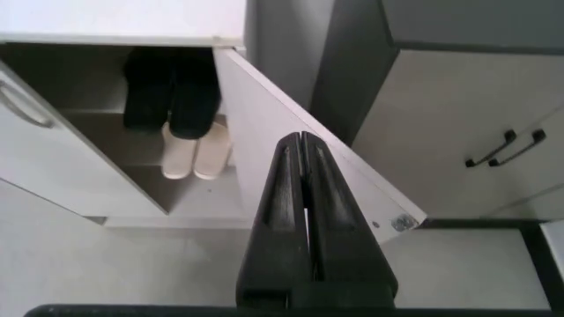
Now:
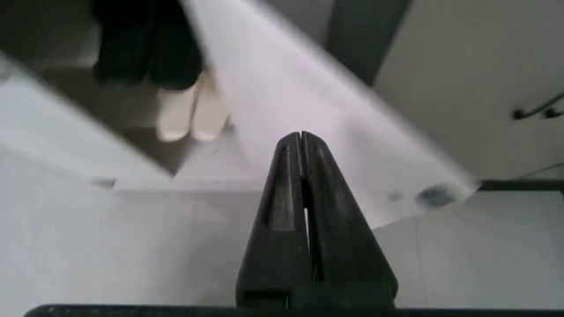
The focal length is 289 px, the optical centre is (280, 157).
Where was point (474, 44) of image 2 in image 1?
[429, 111]
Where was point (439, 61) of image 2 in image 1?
[405, 122]
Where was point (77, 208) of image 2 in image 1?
[63, 246]
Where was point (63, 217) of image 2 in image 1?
[47, 256]
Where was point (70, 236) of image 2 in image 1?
[54, 275]
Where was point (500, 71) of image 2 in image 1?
[451, 130]
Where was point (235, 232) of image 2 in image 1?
[224, 270]
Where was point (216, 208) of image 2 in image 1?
[206, 246]
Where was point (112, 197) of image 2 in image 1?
[103, 233]
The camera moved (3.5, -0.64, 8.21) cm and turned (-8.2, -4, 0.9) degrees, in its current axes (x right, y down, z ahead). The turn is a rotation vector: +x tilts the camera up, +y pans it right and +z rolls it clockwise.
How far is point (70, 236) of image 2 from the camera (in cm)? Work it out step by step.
Same point in image 1: (54, 275)
Lens distortion: small
With the camera's turn undone = (54, 275) rotated by (8.2, 4, -0.9) degrees = (95, 228)
Parallax in x = 95 - 70 = 25 px
Pixels from centre = 95 - 280 = -185 px
Depth = (focal length * move right - pixels from centre * move ahead) / parallax = (289 * 3.5 - (-185) * 8.21) / 25 = (1011.5 - (-1518.85)) / 25 = 2530.35 / 25 = 101.2 cm
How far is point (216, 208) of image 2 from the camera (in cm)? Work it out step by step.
Same point in image 1: (206, 246)
Lens distortion: small
With the camera's turn undone = (206, 246) rotated by (8.2, 4, -0.9) degrees = (230, 202)
Parallax in x = 230 - 216 = 14 px
Pixels from centre = 230 - 280 = -50 px
Depth = (focal length * move right - pixels from centre * move ahead) / parallax = (289 * 3.5 - (-50) * 8.21) / 14 = (1011.5 - (-410.5)) / 14 = 1422 / 14 = 101.6 cm
